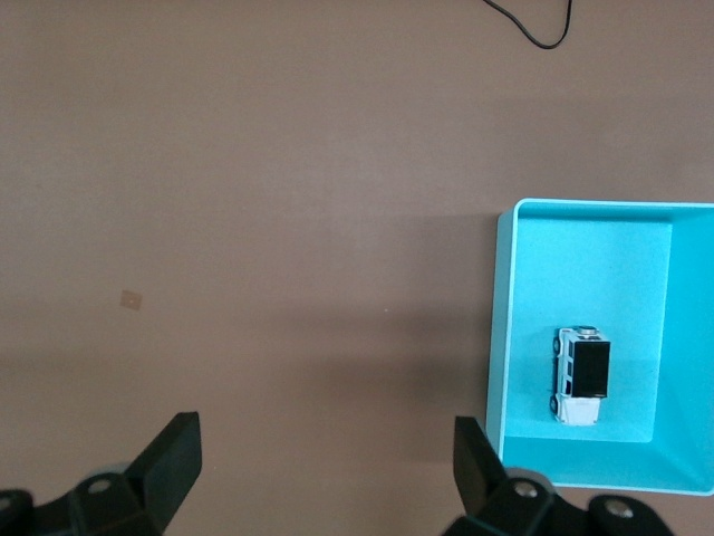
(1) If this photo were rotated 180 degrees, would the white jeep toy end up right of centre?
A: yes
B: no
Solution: B
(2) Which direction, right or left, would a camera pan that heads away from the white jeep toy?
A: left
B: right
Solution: A
